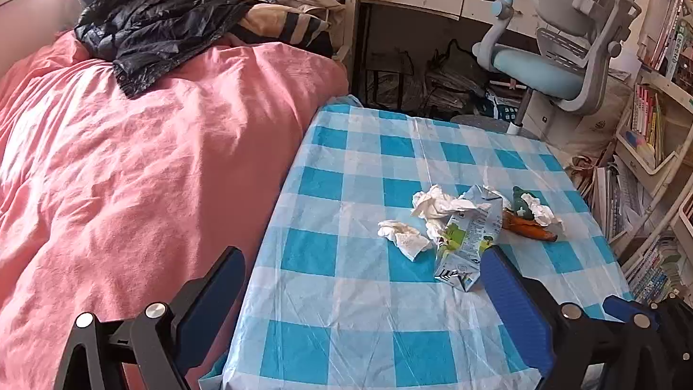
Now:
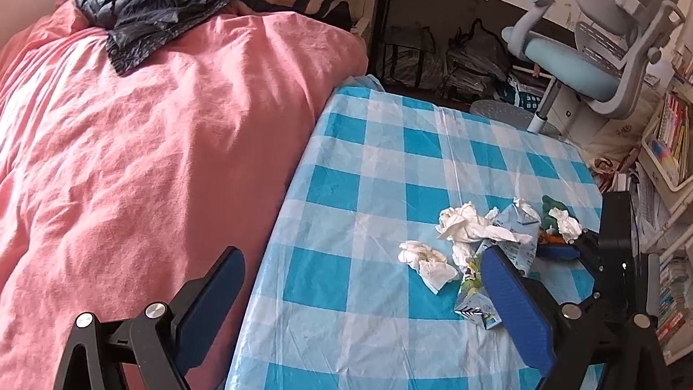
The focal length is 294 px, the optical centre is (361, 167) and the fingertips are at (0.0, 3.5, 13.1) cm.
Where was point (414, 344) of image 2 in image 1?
[396, 302]
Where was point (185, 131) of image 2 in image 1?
[195, 139]
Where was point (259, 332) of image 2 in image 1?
[261, 295]
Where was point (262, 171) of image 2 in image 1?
[260, 171]
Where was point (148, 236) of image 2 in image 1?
[166, 218]
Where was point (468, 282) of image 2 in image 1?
[441, 247]
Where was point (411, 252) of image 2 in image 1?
[387, 227]
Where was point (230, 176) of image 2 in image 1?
[234, 174]
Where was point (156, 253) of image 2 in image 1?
[173, 231]
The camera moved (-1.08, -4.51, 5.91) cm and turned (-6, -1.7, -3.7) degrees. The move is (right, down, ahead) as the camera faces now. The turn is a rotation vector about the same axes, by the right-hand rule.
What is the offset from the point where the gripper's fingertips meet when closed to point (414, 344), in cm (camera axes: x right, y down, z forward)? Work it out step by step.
In image 1: (396, 302)
Lens distortion: too large to triangulate
Depth by eye ≈ 21.2 cm
Right of the camera ≈ 4.5 cm
Down from the camera ≈ 14.9 cm
Offset = (right, down, depth) - fingertips = (4.5, 14.9, 21.2) - (0.0, 3.5, 13.1) = (4.5, 11.4, 8.1) cm
Between the fingers? no
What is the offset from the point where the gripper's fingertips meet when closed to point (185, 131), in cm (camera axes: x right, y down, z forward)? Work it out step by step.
In image 1: (195, 139)
Lens distortion: noticeable, but triangulation still works here
Without the rotation = (195, 139) rotated by (6, 1.7, 3.7) degrees = (207, 98)
Shift in y = 98 - 131 = -33 px
Pixels from centre = 98 - 167 = -69 px
Depth = (focal length * move down - pixels from centre * move ahead) / shift = (294 * (-4.51) - (-69) * 5.91) / (-33) = (-1325.94 - (-407.79)) / (-33) = -918.15 / (-33) = 27.8 cm
Right of the camera ≈ -19.2 cm
Down from the camera ≈ -4.0 cm
Offset = (right, down, depth) - fingertips = (-19.2, -4.0, 27.8) - (0.0, 3.5, 13.1) = (-19.2, -7.5, 14.7) cm
Between the fingers? no
